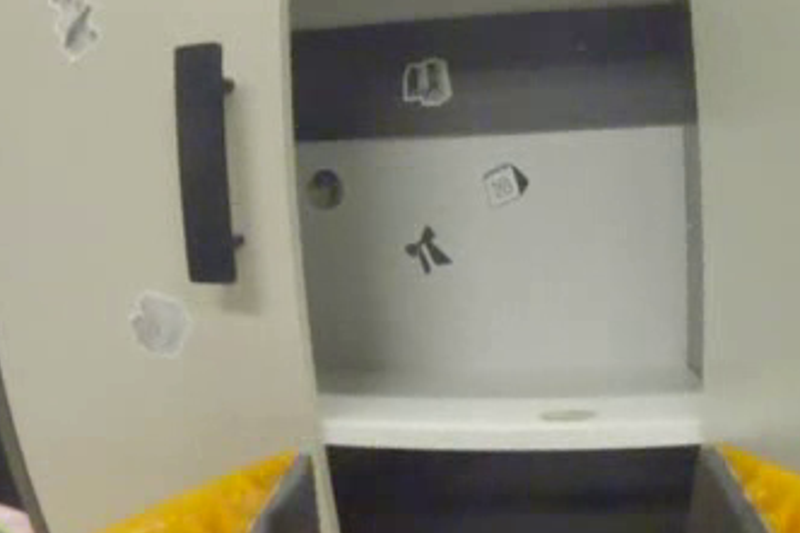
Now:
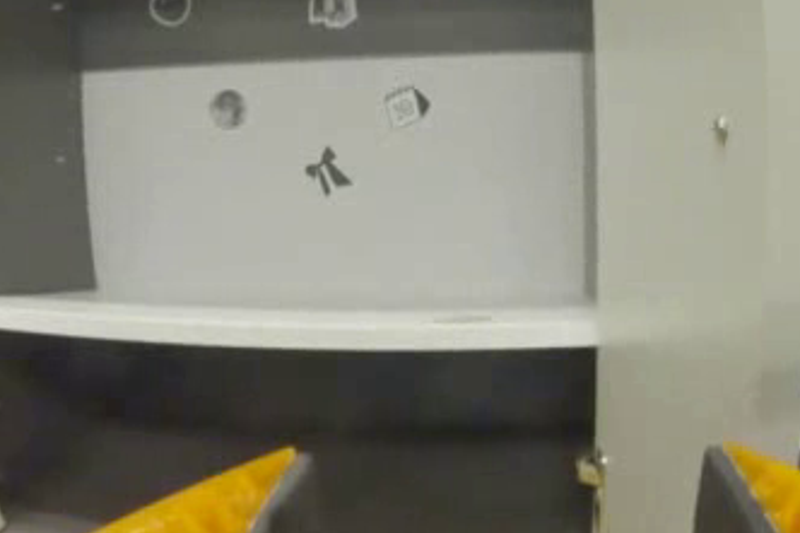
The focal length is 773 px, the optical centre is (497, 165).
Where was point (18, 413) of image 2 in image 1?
hidden
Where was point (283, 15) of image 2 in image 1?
[376, 94]
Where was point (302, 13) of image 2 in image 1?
[396, 91]
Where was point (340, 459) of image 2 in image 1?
[441, 532]
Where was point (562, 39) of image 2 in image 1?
[663, 112]
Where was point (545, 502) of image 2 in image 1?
out of view
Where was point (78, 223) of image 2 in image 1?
hidden
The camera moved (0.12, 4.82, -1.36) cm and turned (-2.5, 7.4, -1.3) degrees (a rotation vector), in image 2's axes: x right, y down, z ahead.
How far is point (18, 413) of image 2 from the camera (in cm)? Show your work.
Match in image 1: hidden, so can't triangulate
Depth ≈ 54.7 cm
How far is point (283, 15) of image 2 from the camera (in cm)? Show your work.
Match in image 1: (376, 94)
Lens distortion: too large to triangulate
Depth ≈ 68.5 cm
